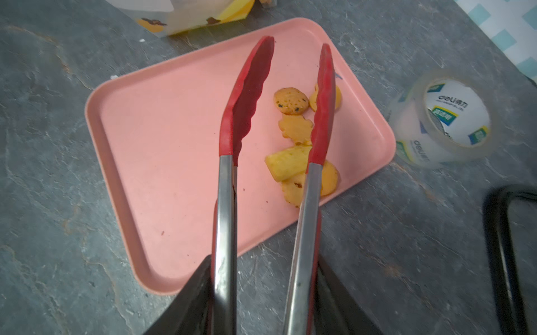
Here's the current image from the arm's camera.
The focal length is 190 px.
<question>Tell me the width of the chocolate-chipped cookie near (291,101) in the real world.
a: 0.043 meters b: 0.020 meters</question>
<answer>a</answer>
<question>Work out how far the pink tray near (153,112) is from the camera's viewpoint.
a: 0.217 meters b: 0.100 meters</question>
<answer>a</answer>
